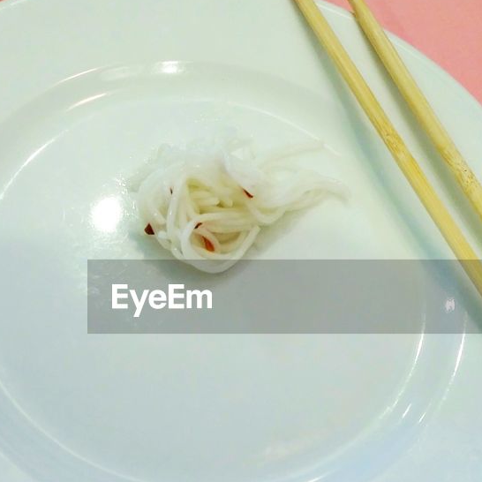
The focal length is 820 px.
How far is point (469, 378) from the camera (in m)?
0.25
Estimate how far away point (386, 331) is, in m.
0.27
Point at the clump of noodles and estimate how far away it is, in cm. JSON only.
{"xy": [223, 196], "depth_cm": 28.0}
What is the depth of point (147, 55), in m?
0.30
